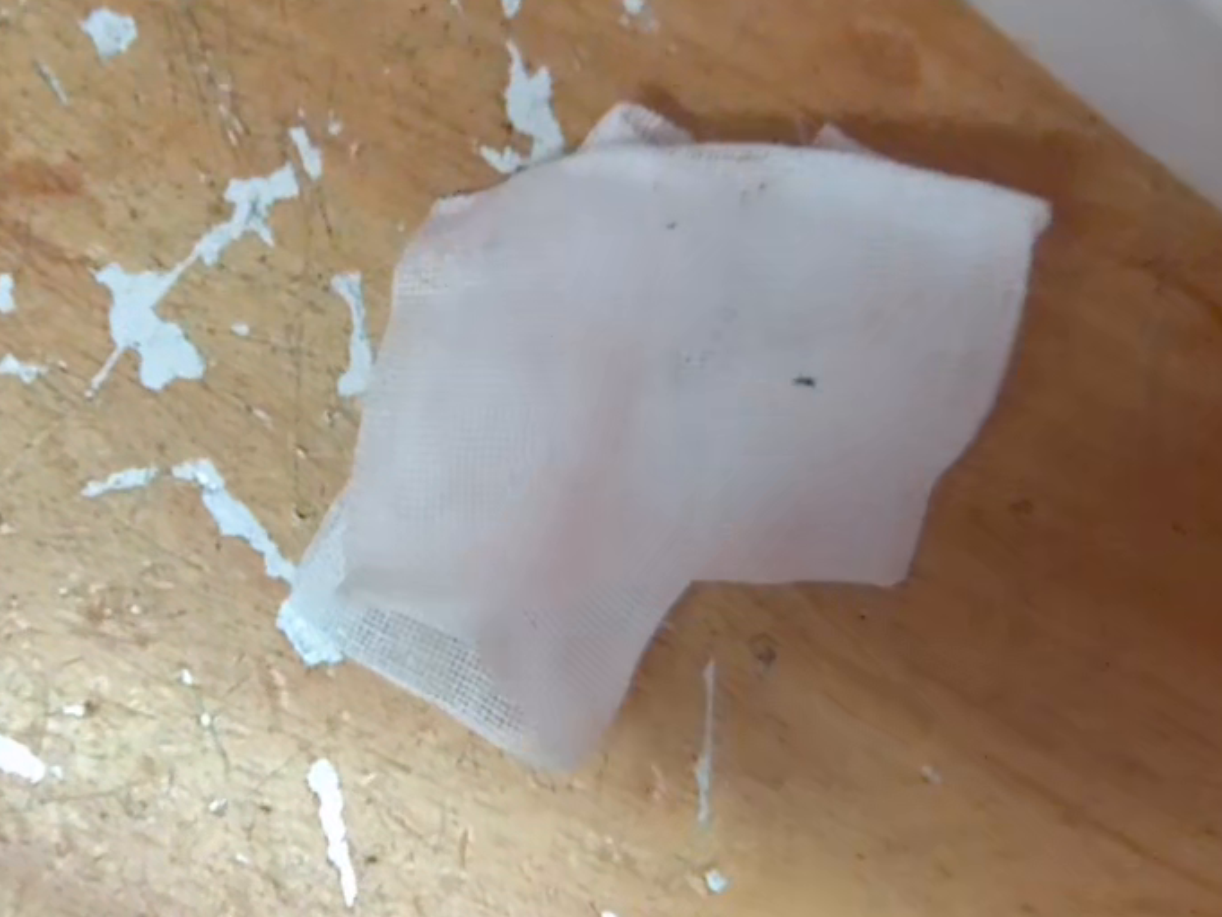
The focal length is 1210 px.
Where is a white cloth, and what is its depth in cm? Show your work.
Location: (693, 354)
Edges: (554, 767), (756, 146)
Span in the image = √((756 - 554)² + (767 - 146)²) = 653 px
True span ≈ 7.9 cm
Distance = focal length × true span / span in the image = 1210 × 7.9 / 653 = 14.6 cm
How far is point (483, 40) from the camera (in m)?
0.152
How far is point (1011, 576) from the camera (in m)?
0.157
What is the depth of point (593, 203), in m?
0.146
